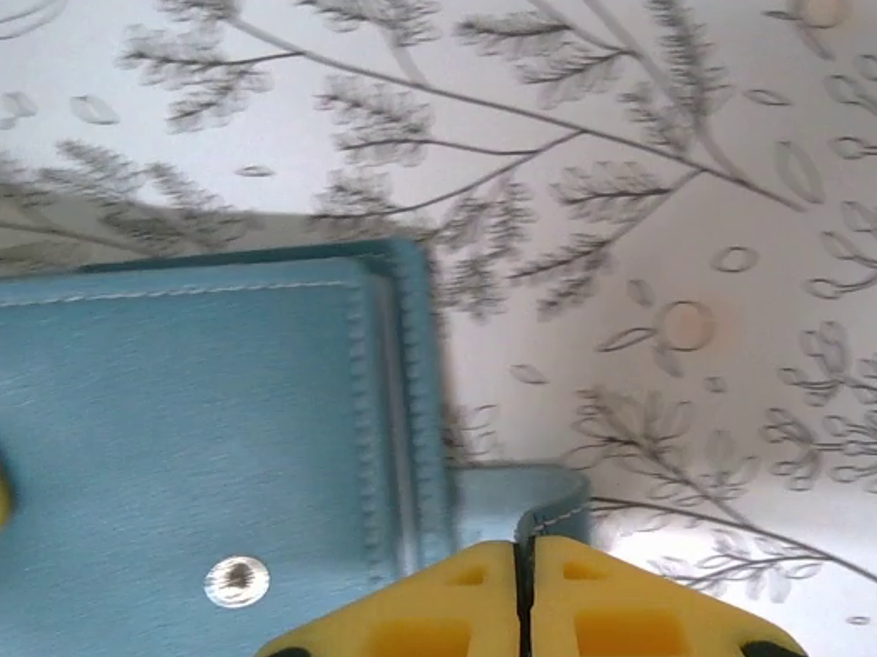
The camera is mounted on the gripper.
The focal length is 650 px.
Centring the small teal-blue leather-look wallet horizontally in the photo means moving it to the right.
The answer for where the round metal snap is vertically in the image relative to the small teal-blue leather-look wallet is down.
